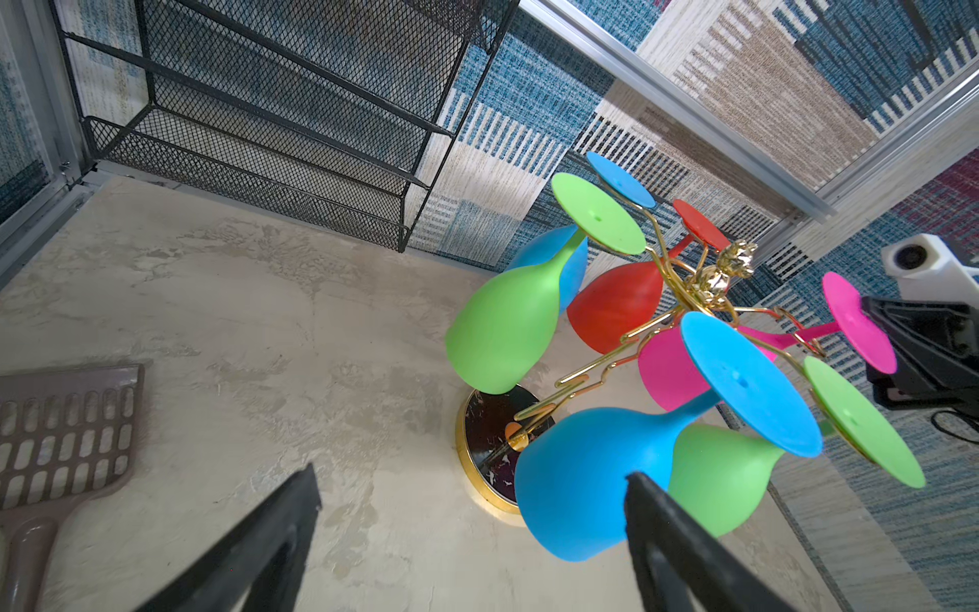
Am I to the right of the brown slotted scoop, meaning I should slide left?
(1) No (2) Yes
2
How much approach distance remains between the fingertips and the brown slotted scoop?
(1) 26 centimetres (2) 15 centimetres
2
